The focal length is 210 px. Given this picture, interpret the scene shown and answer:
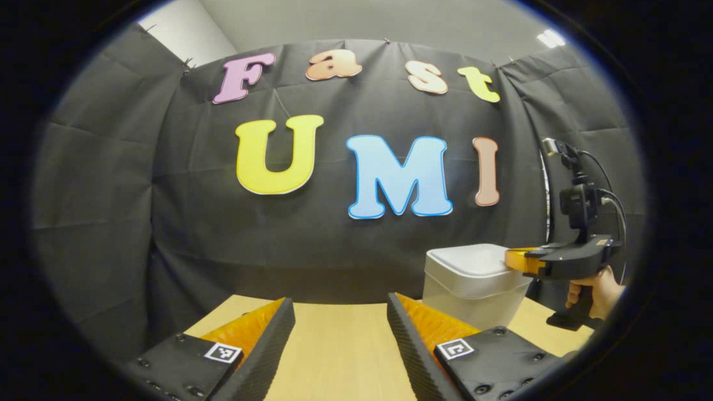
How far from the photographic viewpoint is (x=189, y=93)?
597 millimetres

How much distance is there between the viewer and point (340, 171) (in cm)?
65.7

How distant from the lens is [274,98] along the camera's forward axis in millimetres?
637

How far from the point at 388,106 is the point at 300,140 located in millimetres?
338

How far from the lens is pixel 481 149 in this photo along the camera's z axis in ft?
2.071

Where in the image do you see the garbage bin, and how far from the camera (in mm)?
[473,283], 287 mm

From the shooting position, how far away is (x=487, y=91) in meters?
0.627

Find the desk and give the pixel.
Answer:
[338,370]

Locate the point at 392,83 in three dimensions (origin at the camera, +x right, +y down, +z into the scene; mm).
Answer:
(148, -506, 665)

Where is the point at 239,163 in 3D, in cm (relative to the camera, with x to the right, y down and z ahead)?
(-39.7, -14.9, 61.6)

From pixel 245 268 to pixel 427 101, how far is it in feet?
3.196

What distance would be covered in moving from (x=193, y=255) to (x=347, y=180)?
698 mm

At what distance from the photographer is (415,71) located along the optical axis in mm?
662

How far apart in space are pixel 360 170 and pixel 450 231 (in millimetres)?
384

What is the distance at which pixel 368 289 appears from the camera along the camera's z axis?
2.214ft

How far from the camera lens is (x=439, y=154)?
0.646m
